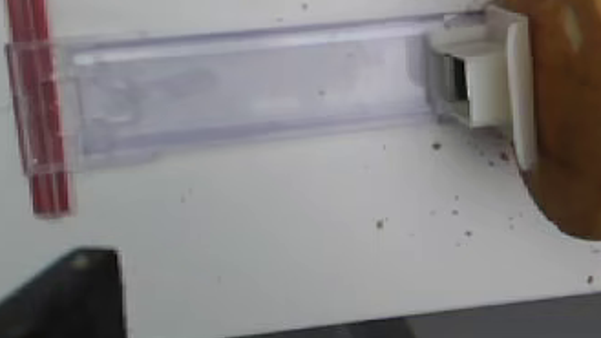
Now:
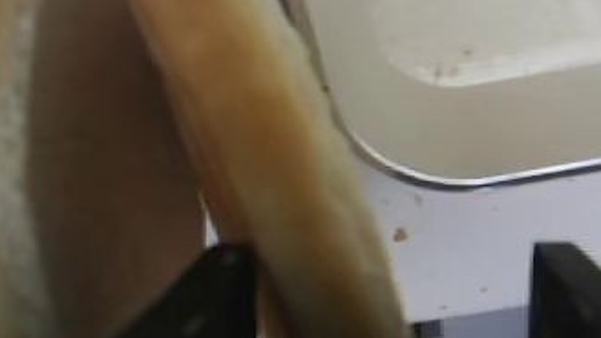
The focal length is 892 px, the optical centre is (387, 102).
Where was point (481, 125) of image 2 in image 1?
out of view
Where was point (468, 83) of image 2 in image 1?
out of view
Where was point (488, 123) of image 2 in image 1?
out of view
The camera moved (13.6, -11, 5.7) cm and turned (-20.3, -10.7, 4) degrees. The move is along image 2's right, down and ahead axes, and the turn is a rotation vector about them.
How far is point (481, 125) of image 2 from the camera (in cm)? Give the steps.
Match in image 1: out of view, so can't triangulate
Depth by eye ≈ 18.6 cm
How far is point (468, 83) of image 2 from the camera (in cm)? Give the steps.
Match in image 1: out of view, so can't triangulate
Depth by eye ≈ 19.3 cm
